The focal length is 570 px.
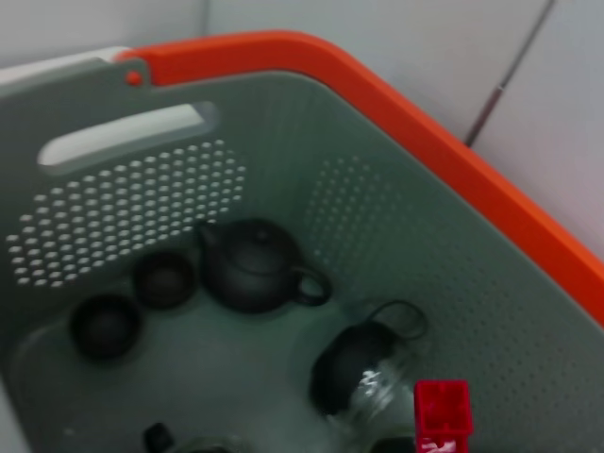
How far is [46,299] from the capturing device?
40.7 centimetres

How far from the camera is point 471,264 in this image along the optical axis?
0.36m

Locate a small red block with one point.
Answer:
(441,415)

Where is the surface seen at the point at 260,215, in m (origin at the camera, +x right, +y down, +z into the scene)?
(-0.041, -0.012, 0.497)

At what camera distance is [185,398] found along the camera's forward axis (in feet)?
1.34

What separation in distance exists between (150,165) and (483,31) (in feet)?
0.78

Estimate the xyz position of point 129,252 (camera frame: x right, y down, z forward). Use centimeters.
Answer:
(-13.5, 1.7, 43.5)

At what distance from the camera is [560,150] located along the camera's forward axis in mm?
360

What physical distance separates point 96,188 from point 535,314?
281mm

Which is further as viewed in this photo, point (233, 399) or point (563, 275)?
point (233, 399)

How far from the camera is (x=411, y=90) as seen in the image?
17.41 inches

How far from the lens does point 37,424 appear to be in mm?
379

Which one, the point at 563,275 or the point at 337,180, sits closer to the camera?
the point at 563,275

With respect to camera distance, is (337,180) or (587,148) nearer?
(587,148)

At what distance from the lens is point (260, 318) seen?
46.6cm

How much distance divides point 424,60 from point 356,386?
242 mm

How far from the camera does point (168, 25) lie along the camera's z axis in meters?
0.66

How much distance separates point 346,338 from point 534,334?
0.14 m
